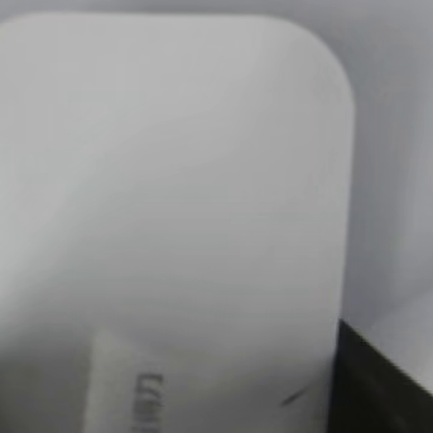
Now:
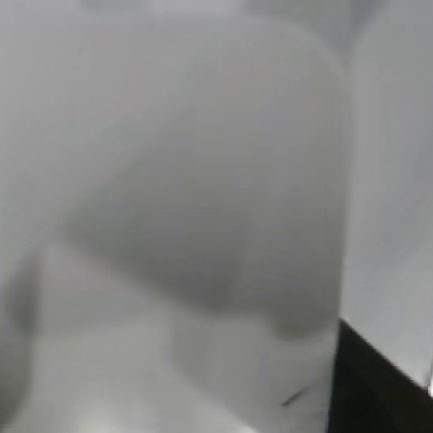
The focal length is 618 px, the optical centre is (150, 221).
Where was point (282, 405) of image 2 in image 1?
moved
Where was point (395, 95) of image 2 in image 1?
out of view
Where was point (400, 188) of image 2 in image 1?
out of view
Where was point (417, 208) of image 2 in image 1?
out of view
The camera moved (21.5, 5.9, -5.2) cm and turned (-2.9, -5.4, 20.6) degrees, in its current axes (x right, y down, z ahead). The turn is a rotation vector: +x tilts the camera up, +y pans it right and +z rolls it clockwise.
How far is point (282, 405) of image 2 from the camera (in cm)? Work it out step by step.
In image 1: it moved, so can't triangulate
Depth by eye: about 10.1 cm
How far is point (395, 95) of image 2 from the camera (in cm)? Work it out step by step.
In image 1: out of view, so can't triangulate
Depth by eye: about 17.7 cm
